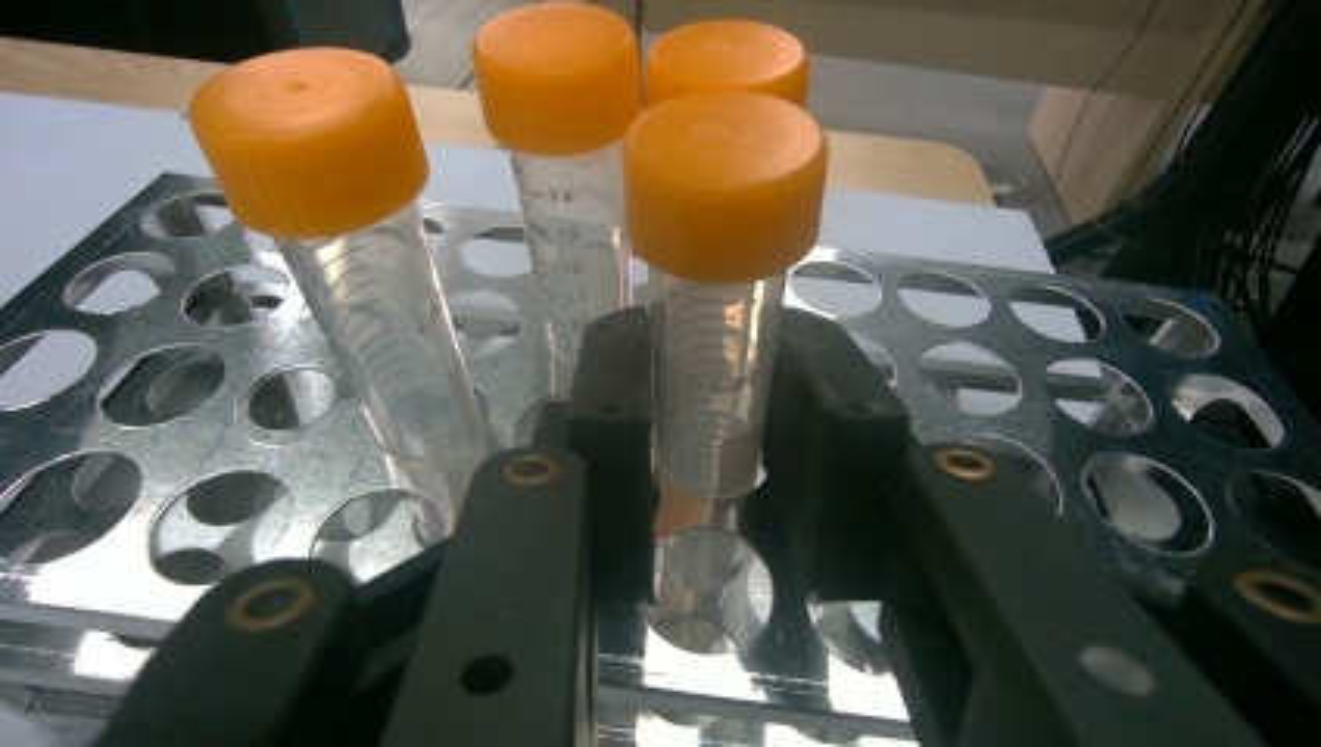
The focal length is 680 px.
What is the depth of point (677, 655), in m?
0.088
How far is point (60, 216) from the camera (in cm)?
26.5
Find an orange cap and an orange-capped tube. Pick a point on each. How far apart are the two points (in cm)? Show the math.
Orange cap: pixel (303, 126), depth ~ 6.4 cm
Orange-capped tube: pixel (730, 54), depth ~ 8.5 cm
Gap in the image plane ~ 4.6 cm
Depth gap = 8.5 - 6.4 = 2.1 cm
Straight-line distance = sqrt(gap in the image plane**2 + depth gap**2) = sqrt(4.6**2 + 2.1**2) = 5.1 cm
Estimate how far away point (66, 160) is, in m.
0.293
